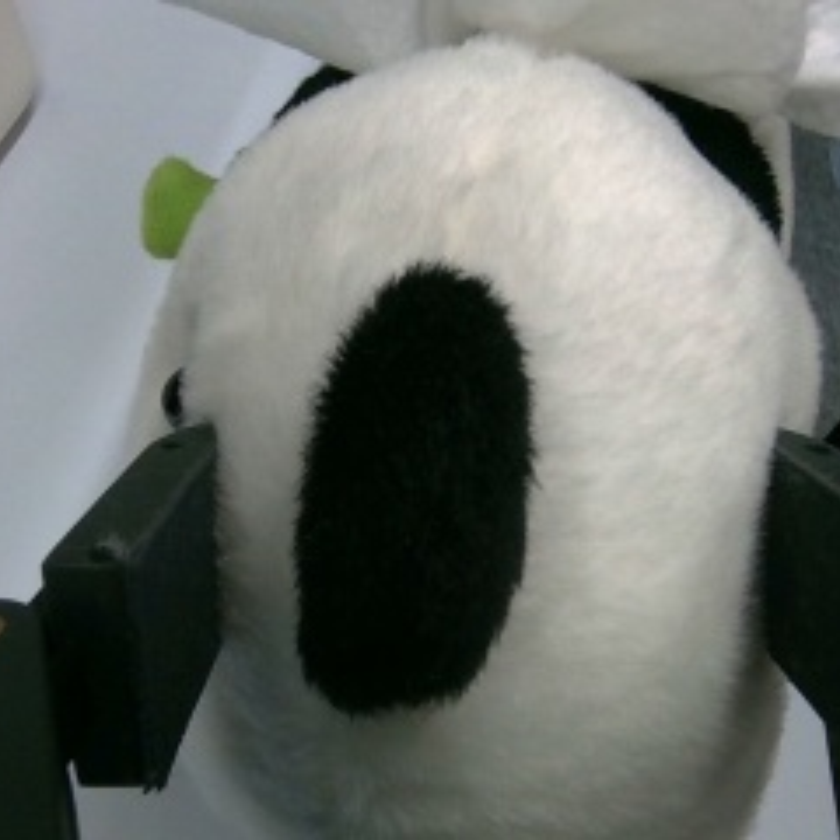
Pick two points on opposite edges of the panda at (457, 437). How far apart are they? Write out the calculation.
True span ≈ 6.5 cm
Opposite edges: (218, 437), (771, 437)
Span in pixels = 771 - 218 = 553 px
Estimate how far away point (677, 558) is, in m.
0.08
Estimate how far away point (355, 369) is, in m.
0.08
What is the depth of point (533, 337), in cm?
8.1
